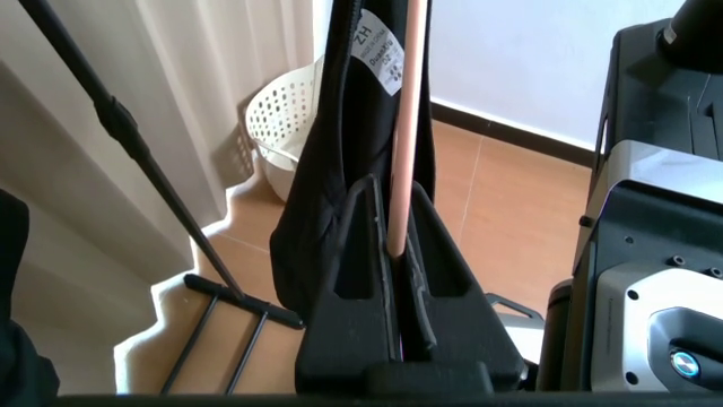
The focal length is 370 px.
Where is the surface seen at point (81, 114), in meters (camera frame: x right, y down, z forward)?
(-0.472, -0.153, 0.618)

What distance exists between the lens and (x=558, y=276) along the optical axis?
4.130ft

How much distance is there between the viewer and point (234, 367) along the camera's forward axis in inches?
40.94

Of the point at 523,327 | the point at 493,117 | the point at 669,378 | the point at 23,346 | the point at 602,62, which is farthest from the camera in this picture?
the point at 493,117

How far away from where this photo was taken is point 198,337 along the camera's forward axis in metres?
1.08

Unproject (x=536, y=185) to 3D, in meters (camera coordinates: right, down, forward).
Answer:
(0.709, -0.073, 1.461)

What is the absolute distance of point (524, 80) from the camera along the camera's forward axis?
52.51 inches

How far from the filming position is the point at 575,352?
0.913 ft

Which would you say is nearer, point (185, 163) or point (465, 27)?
point (185, 163)

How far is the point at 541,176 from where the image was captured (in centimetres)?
148.4

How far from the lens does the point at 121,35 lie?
2.102 feet

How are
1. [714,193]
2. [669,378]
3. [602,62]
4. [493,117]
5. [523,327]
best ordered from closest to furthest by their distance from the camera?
[669,378], [714,193], [523,327], [602,62], [493,117]

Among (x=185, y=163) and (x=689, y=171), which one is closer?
(x=689, y=171)

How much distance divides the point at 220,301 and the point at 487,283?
0.87m

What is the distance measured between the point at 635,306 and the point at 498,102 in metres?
1.33

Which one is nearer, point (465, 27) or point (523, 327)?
point (523, 327)

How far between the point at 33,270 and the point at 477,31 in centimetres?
136.4

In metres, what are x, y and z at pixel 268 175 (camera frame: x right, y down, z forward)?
(-0.313, -0.098, 1.269)

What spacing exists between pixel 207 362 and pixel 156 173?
72.4 centimetres

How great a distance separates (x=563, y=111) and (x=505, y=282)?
0.69 metres

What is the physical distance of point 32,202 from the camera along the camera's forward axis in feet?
2.01

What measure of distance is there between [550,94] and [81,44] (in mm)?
1387

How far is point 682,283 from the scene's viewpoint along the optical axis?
27.1 cm
